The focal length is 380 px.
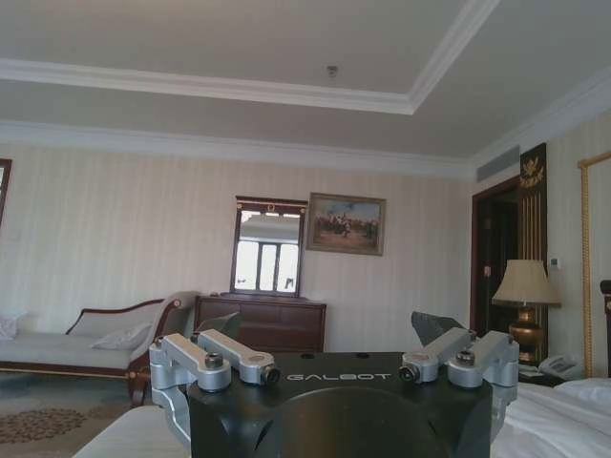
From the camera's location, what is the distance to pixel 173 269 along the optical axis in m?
3.768

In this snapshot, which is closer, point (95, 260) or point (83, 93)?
point (83, 93)

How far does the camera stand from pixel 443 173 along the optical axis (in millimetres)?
4057

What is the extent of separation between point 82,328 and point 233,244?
161.3 cm

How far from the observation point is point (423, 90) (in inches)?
110.71

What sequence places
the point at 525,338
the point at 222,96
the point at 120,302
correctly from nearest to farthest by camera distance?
1. the point at 525,338
2. the point at 222,96
3. the point at 120,302

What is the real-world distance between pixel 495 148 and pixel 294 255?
2199 mm

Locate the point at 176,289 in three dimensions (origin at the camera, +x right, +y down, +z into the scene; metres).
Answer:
(-1.303, 0.561, 3.744)

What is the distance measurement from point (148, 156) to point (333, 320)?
2541 mm

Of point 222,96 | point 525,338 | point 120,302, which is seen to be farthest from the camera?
point 120,302

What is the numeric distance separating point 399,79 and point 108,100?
2.405 metres

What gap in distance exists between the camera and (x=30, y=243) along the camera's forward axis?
3.702 meters

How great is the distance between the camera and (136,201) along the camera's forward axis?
12.544 ft

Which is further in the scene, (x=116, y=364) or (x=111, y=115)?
(x=111, y=115)

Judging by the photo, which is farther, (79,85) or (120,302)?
(120,302)

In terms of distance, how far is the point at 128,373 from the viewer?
286.6 cm

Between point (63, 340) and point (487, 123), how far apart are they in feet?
13.442

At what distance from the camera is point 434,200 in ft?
13.179

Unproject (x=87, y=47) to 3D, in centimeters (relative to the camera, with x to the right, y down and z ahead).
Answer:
(-155.0, -131.6, 263.6)

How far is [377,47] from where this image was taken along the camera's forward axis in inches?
96.32

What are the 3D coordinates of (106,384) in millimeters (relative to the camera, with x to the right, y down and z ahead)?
(-1780, 1340, 3315)

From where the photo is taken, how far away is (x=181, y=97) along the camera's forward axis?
3.046 m

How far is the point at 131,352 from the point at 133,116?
2104mm
